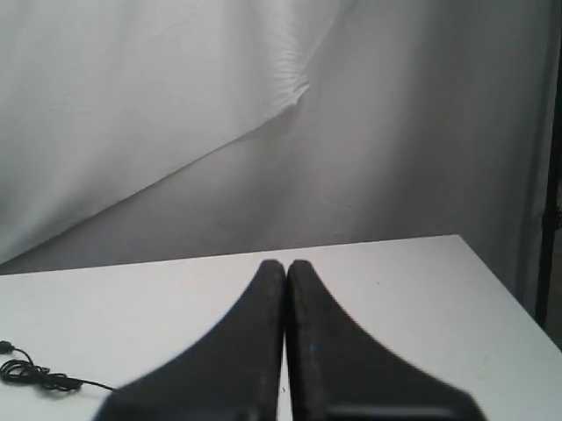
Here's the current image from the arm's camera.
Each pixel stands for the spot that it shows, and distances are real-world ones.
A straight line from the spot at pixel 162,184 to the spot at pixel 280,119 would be 297 millimetres long.
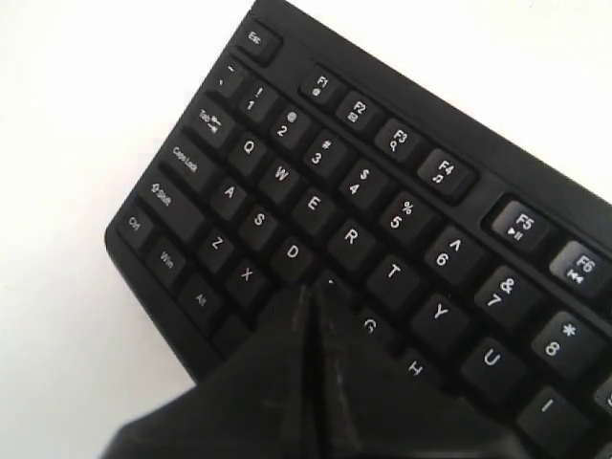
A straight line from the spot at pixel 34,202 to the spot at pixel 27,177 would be 17 millimetres long.
